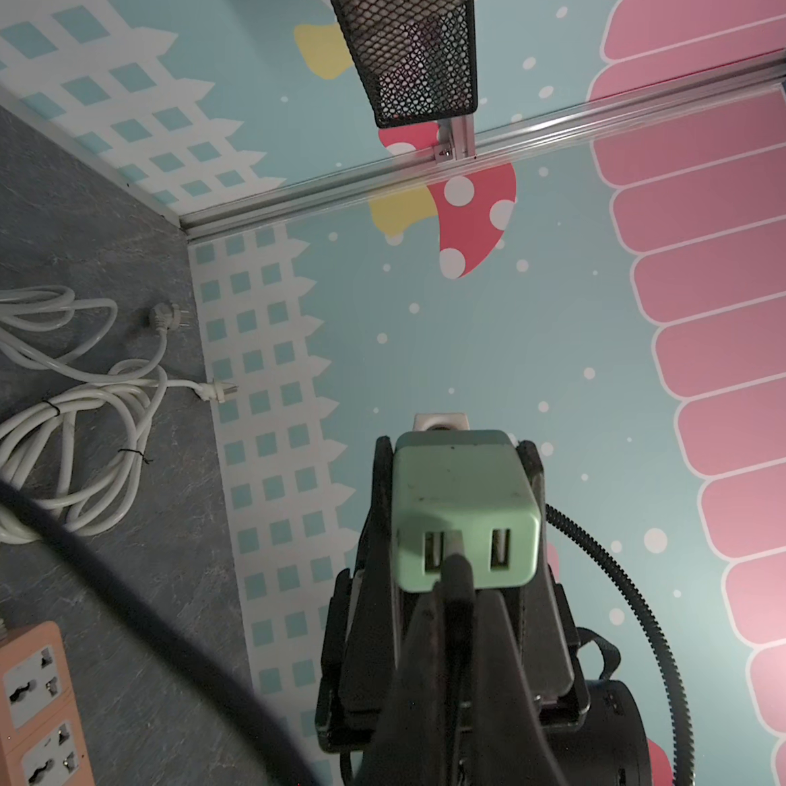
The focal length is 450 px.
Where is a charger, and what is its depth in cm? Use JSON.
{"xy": [466, 496], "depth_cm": 12.7}
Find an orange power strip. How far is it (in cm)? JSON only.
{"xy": [15, 698], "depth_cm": 28.5}
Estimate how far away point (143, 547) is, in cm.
44.8
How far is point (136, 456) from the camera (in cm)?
40.5
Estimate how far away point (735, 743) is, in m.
0.566
